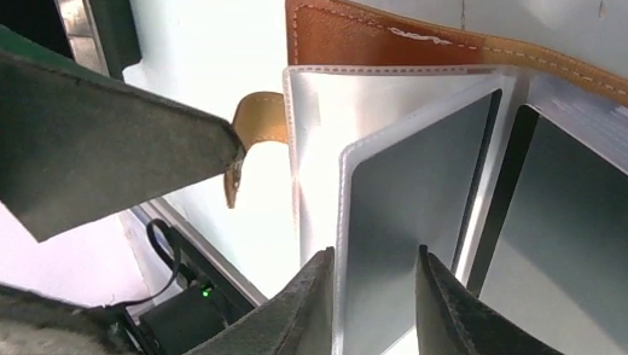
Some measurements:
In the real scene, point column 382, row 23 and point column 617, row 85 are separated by 78mm, point to point.
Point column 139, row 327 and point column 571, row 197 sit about 372mm from each other.
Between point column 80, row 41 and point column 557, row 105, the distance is 301mm.
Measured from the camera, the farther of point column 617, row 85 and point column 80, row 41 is point column 80, row 41.
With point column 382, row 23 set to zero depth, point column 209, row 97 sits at 144mm.
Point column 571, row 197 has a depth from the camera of 125mm.
